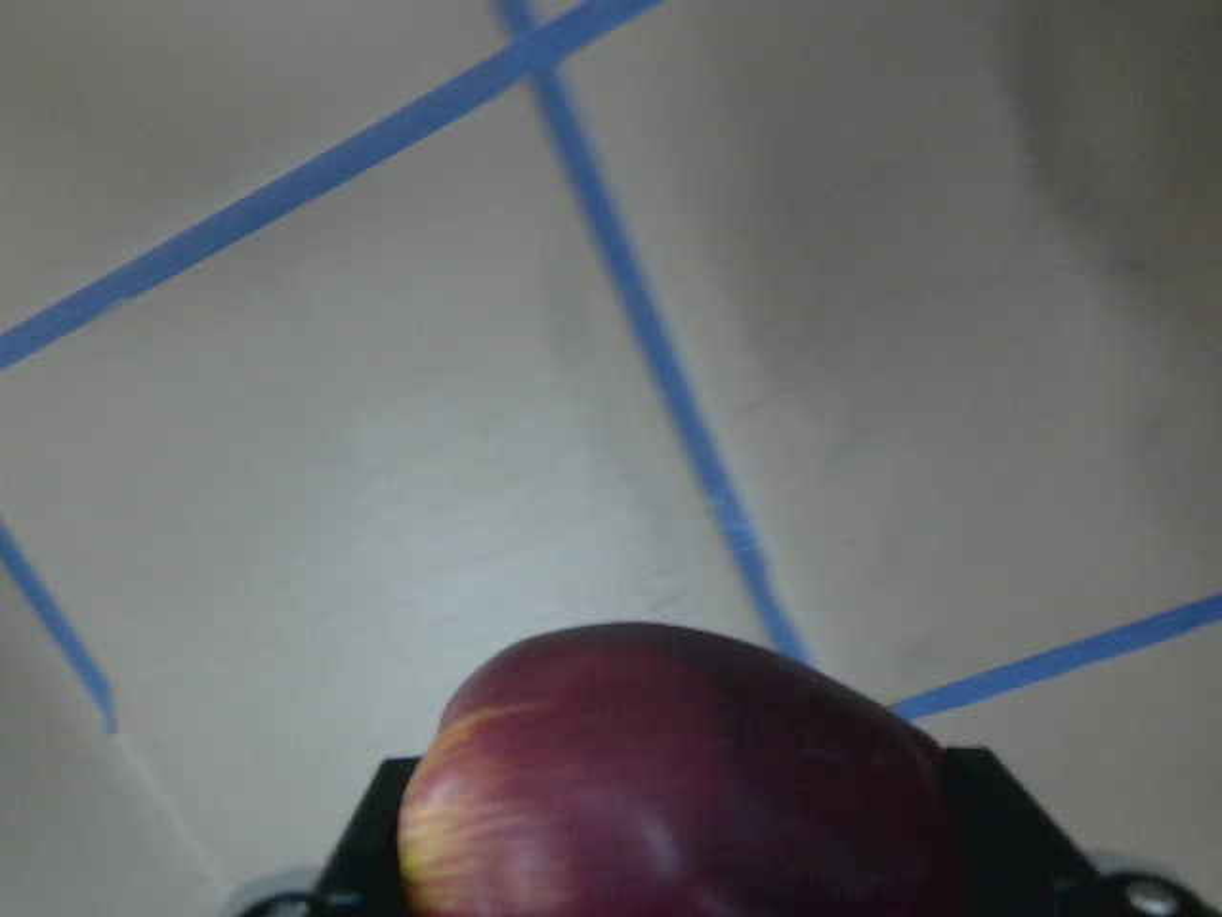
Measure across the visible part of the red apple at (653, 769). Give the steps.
Real size ≈ 7.8 cm
Opposite edges: (419, 769), (938, 769)
Apparent size = 938 - 419 = 519 px
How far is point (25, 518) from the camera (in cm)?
31.0
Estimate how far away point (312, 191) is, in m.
0.27
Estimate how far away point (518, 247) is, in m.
0.27
